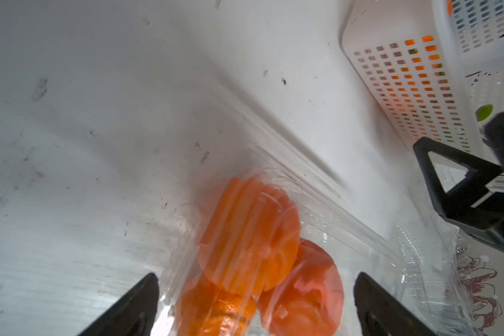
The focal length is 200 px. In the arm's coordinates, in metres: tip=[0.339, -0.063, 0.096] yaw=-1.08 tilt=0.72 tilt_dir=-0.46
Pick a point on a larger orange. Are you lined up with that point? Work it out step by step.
Larger orange: pixel (300, 308)
Going straight down, the gripper lands at: (196, 229)
Offset right in the image ≈ 0.044 m
Offset up in the image ≈ -0.038 m
Image right, in the arm's axes = (cos(yaw), sin(yaw)) = (cos(-1.08), sin(-1.08)) = (0.471, -0.882)
Image up, in the arm's axes = (-sin(yaw), cos(yaw)) = (0.882, 0.471)
Move = offset right × image right + offset up × image up = 0.044 × (0.471, -0.882) + (-0.038) × (0.882, 0.471) = (-0.013, -0.057) m
Goal = tip + move = (0.339, -0.063) + (-0.013, -0.057) = (0.326, -0.120) m
Length of the move = √((-0.013)² + (-0.057)²) = 0.058 m
Lined up (within 0.02 m)? 0.058 ≥ 0.02, so no
